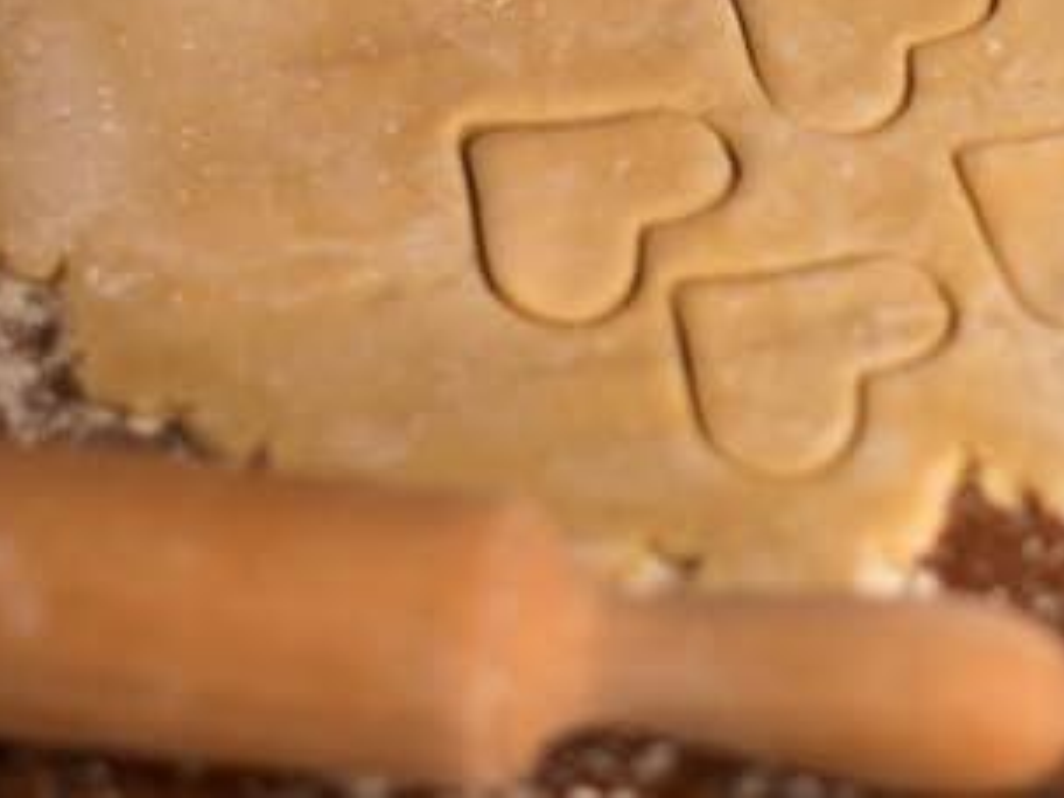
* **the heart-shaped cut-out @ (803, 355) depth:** 589 millimeters.
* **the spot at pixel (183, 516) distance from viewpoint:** 519 millimeters.
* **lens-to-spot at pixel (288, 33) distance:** 641 millimeters.
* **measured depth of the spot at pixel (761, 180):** 614 millimeters.
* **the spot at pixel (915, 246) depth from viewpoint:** 603 millimeters.
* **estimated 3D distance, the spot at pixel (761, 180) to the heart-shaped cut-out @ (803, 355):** 37 millimeters.
